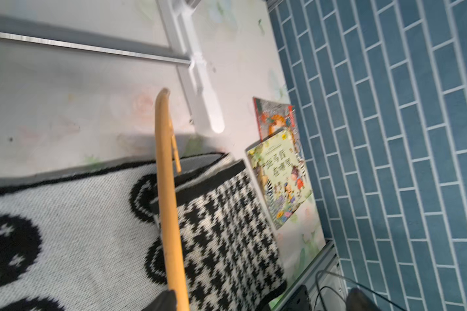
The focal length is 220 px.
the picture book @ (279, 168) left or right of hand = Right
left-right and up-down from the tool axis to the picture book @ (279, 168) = Right 4.6 centimetres, then down 15.6 centimetres
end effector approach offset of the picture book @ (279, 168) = 41.4 centimetres
